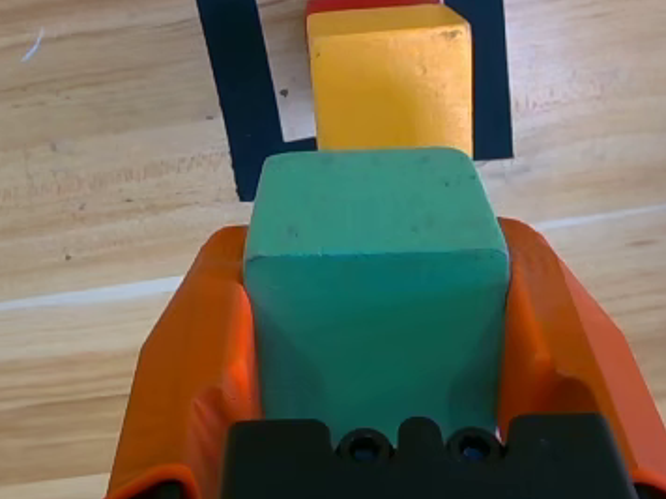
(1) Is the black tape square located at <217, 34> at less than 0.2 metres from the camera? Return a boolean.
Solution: false
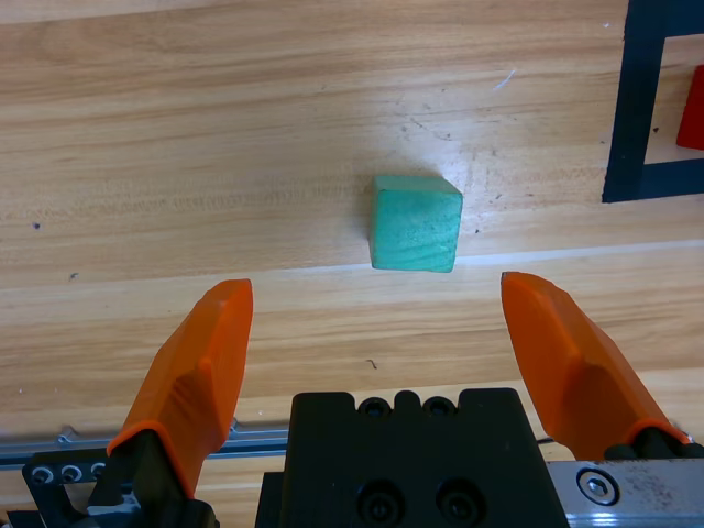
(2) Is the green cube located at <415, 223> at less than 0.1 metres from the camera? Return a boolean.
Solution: false
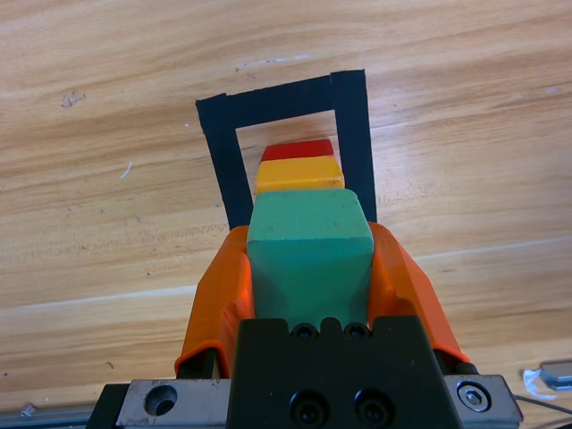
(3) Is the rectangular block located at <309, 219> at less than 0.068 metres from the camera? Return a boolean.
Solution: false
